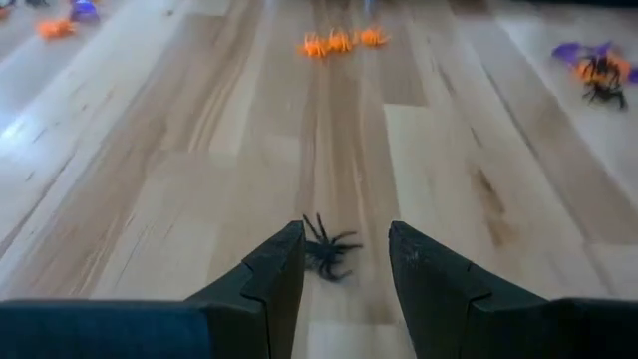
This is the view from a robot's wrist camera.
Q1. How far does the arm still need to advance before the fingertips are even with the small black plastic spider near (327, 252)? Answer in centimetres.
A1. 3.0 cm.

Q2. For the small black plastic spider near (327, 252), what's the left/right correction for the gripper? Answer in centimetres.
A2. Left 0.7 cm.

Q3. Per the end effector's camera, does it need to go up or down to point at the small black plastic spider near (327, 252)?
A3. Down.

